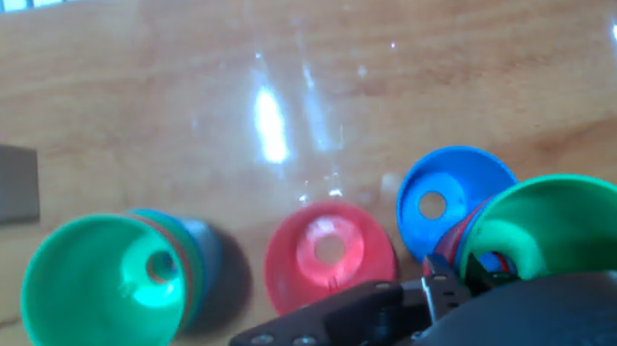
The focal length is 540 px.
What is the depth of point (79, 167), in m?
0.401
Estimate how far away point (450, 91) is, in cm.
41.9
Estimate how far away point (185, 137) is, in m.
0.407
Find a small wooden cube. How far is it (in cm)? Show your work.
Position in the image: (4, 189)
Edge pixels: (3, 145), (3, 221)
Apparent size = 221 - 145 = 76 px
Actual size ~ 5.0 cm
Depth = focal length * actual size / apparent size = 540 * 5.0 / 76 = 35.5 cm
